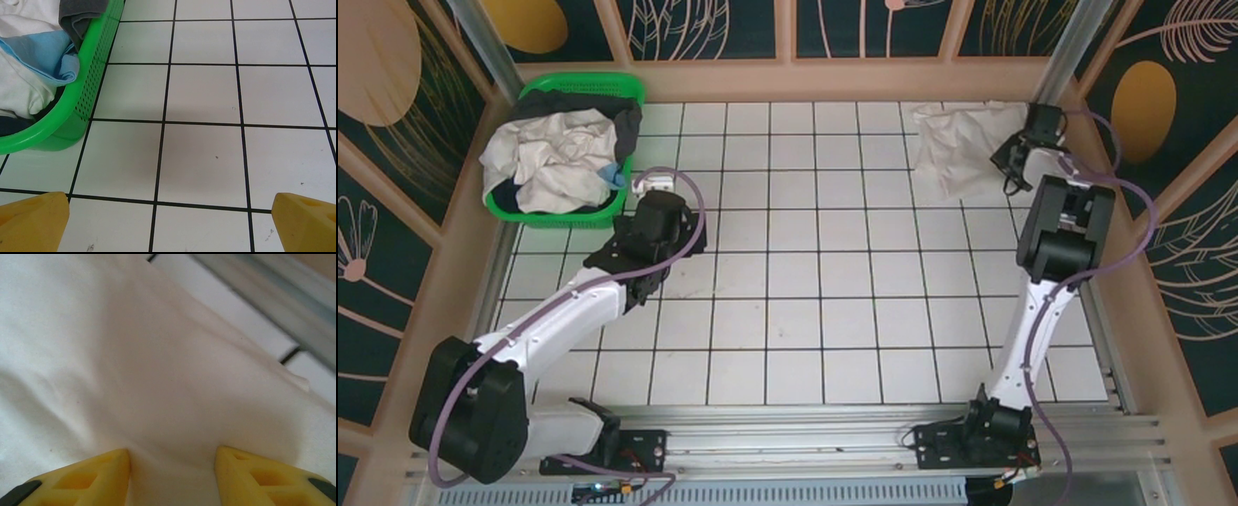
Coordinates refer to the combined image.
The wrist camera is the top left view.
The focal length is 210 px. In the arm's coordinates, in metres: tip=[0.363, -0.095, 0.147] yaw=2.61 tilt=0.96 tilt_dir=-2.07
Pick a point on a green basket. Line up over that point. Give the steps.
Green basket: pixel (89, 89)
Where the gripper would land: (176, 223)
Offset right in the picture ≈ -0.104 m
Offset up in the picture ≈ 0.150 m
Picture right, in the arm's axes = (cos(yaw), sin(yaw)) = (cos(2.61), sin(2.61)) = (-0.862, 0.507)
Picture up, in the arm's axes = (-sin(yaw), cos(yaw)) = (-0.507, -0.862)
Move = offset right × picture right + offset up × picture up = -0.104 × (-0.862, 0.507) + 0.150 × (-0.507, -0.862) = (0.014, -0.182) m
New position = tip + move = (0.363, -0.095) + (0.014, -0.182) = (0.377, -0.277) m
Distance to move = √(0.014² + (-0.182)²) = 0.183 m
Lined up already (within 0.02 m)? 0.183 ≥ 0.02, so no
